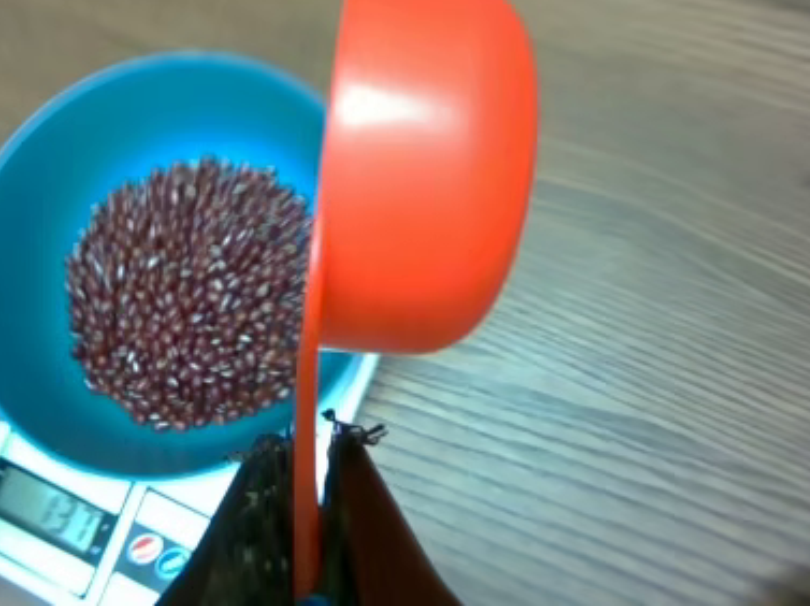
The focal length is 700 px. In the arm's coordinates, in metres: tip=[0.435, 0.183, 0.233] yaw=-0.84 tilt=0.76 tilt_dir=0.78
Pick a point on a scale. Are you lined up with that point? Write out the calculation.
Scale: pixel (89, 538)
Where the gripper would land if lowered straight down: (348, 462)
Error right in the picture ~ -0.115 m
Error up in the picture ~ -0.034 m
Picture right, in the arm's axes = (cos(yaw), sin(yaw)) = (cos(-0.84), sin(-0.84)) = (0.667, -0.745)
Picture up, in the arm's axes = (-sin(yaw), cos(yaw)) = (0.745, 0.667)
Move = error right * picture right + error up * picture up = -0.115 * (0.667, -0.745) + (-0.034) * (0.745, 0.667) = (-0.102, 0.063) m
Target = tip + move = (0.435, 0.183) + (-0.102, 0.063) = (0.333, 0.246) m
Length of the move = sqrt((-0.102)**2 + 0.063**2) = 0.120 m
Lined up (within 0.02 m)? 0.120 >= 0.02, so no
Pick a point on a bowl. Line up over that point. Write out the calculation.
Bowl: pixel (170, 108)
Where the gripper would land if lowered straight down: (348, 462)
Error right in the picture ~ -0.077 m
Error up in the picture ~ 0.147 m
Picture right, in the arm's axes = (cos(yaw), sin(yaw)) = (cos(-0.84), sin(-0.84)) = (0.667, -0.745)
Picture up, in the arm's axes = (-sin(yaw), cos(yaw)) = (0.745, 0.667)
Move = error right * picture right + error up * picture up = -0.077 * (0.667, -0.745) + 0.147 * (0.745, 0.667) = (0.058, 0.155) m
Target = tip + move = (0.435, 0.183) + (0.058, 0.155) = (0.493, 0.338) m
Length of the move = sqrt(0.058**2 + 0.155**2) = 0.165 m
Lined up already (within 0.02 m)? 0.165 >= 0.02, so no
